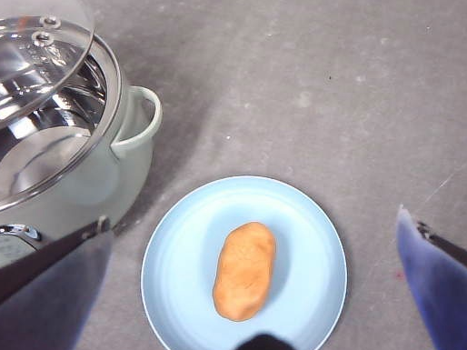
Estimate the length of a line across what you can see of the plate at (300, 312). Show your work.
Real span ~ 19.9 cm
Opposite edges: (141, 280), (345, 263)
Span in pixels = sqrt((345 - 141)**2 + (280 - 263)**2) = 205 px
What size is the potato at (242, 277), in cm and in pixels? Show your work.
Real span ~ 8.9 cm
Opposite edges: (234, 320), (254, 222)
Span in pixels = sqrt((254 - 234)**2 + (320 - 222)**2) = 100 px
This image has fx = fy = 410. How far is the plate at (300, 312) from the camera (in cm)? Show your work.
Distance from the camera = focal length * real span / span in pixels = 410 * 19.9 / 205 = 39.8 cm
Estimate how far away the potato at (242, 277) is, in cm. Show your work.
Distance from the camera = focal length * real span / span in pixels = 410 * 8.9 / 100 = 36.5 cm
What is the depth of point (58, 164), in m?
0.466
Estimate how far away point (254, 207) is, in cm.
45.4
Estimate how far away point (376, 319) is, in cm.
39.7
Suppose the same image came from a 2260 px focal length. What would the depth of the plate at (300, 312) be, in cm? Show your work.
Distance from the camera = focal length * real span / span in pixels = 2260 * 19.9 / 205 = 219.4 cm
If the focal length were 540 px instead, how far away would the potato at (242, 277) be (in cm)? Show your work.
Distance from the camera = focal length * real span / span in pixels = 540 * 8.9 / 100 = 48.1 cm
